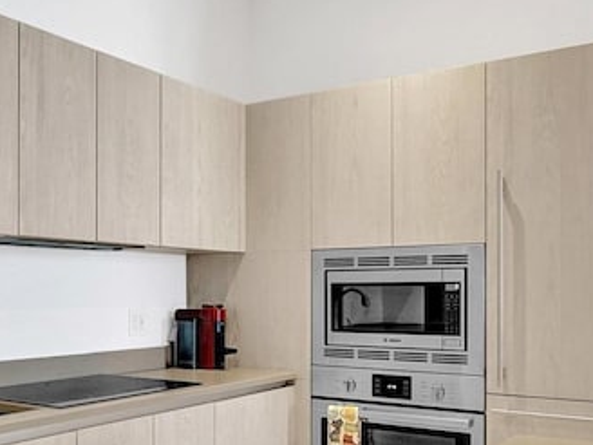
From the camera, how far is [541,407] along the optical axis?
2.81 meters

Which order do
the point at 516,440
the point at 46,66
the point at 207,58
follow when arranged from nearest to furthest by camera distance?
1. the point at 516,440
2. the point at 46,66
3. the point at 207,58

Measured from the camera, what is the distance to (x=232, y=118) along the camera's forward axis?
3.41m

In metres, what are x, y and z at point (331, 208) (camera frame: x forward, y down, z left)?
(3.26, -0.06, -0.15)

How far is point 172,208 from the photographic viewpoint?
2.95 m

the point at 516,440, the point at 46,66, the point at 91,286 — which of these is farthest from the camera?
the point at 91,286

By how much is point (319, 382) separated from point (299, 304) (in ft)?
1.18

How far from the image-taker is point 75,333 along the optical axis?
284cm

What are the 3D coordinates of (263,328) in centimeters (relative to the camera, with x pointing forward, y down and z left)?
(337, 49, 16)

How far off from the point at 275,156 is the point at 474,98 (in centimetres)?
89

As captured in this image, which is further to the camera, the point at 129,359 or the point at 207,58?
the point at 207,58

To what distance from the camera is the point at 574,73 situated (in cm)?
289

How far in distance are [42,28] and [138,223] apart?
88 cm

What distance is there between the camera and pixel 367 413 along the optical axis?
312 centimetres

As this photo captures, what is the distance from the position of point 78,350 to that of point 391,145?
1562mm

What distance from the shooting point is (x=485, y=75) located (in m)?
3.05

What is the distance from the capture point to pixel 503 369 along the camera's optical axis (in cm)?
288

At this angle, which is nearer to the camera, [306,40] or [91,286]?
[91,286]

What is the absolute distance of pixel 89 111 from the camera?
254cm

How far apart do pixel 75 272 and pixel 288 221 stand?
101 cm

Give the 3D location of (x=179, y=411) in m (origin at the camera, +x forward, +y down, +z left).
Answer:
(2.52, 0.68, 0.42)

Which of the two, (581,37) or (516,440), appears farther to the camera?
(581,37)

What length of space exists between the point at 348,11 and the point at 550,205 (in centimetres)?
161
